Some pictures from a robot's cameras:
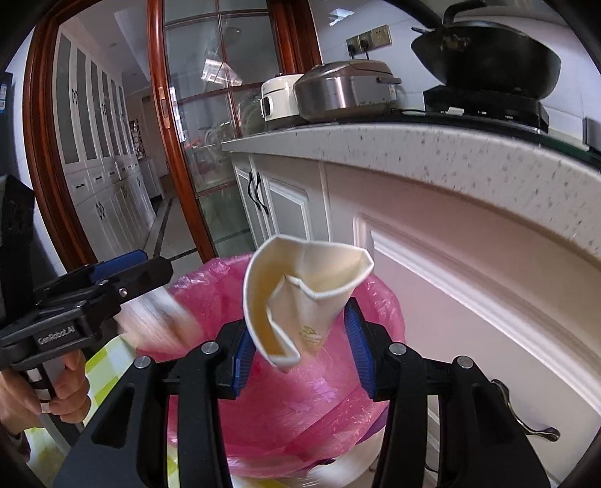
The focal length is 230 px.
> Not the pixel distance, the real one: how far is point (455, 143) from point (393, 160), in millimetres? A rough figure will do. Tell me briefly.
About 58 millimeters, straight-line.
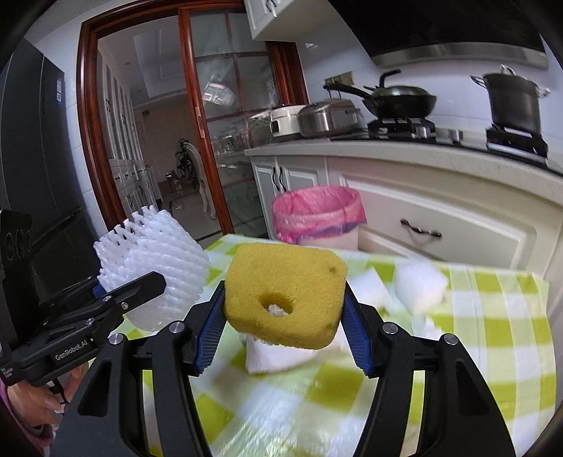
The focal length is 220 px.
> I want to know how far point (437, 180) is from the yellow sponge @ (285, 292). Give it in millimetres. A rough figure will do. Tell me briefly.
approx 471 millimeters
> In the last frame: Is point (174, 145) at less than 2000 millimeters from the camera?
No.
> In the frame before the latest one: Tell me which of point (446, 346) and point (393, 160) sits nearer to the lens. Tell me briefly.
Point (393, 160) is nearer.
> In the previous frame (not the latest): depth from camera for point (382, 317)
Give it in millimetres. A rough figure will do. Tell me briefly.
The camera is 171 millimeters from point (382, 317).
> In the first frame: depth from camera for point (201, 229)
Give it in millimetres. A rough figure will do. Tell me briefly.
Its depth is about 1132 millimeters.
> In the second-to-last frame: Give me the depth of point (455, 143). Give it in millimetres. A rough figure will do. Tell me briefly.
Its depth is about 108 millimeters.
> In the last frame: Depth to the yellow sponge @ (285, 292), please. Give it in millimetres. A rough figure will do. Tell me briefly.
104 millimeters or so.
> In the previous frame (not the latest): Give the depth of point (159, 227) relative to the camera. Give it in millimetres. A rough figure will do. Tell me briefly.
Looks like 2651 millimeters.
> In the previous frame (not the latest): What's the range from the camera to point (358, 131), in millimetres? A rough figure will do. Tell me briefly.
It's 182 millimeters away.
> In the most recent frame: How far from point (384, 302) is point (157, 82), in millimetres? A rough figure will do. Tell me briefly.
About 5077 millimeters apart.
